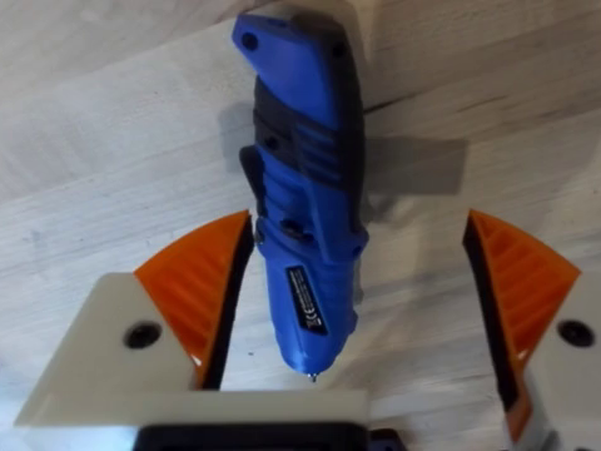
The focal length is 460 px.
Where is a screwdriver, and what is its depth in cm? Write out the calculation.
Location: (303, 188)
Edges: (255, 196), (362, 189)
Apparent span = √((362 − 255)² + (196 − 189)²) = 107 px
Real span ≈ 5.1 cm
Depth = focal length × real span ÷ apparent span = 460 × 5.1 ÷ 107 = 21.9 cm
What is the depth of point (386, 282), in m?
0.293
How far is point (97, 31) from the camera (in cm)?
20.2
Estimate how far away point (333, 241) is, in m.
0.226
